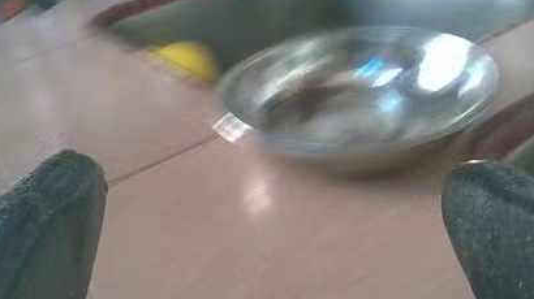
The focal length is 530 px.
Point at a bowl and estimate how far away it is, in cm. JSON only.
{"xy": [357, 100], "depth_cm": 31.1}
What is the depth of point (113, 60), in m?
0.465
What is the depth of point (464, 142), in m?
0.258
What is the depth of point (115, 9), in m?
0.624
